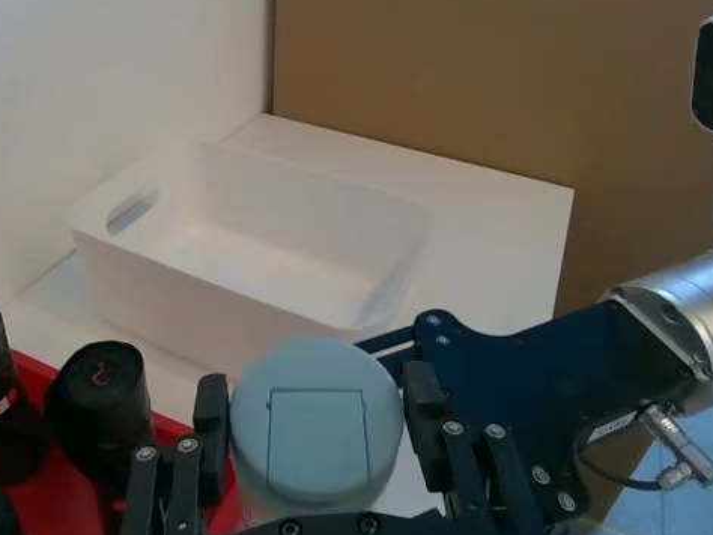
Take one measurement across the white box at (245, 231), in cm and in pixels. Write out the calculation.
True size ~ 21.9 cm
Opposite edges: (204, 364), (269, 157)
Apparent size = sqrt((269 - 204)**2 + (364 - 157)**2) = 217 px
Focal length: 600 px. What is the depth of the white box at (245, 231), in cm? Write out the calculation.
Distance from the camera = focal length * true size / apparent size = 600 * 21.9 / 217 = 60.6 cm
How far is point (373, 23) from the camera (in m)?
0.837
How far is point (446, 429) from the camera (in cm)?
15.9
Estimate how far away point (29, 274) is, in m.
0.608
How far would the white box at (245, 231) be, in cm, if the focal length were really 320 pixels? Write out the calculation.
Distance from the camera = focal length * true size / apparent size = 320 * 21.9 / 217 = 32.3 cm
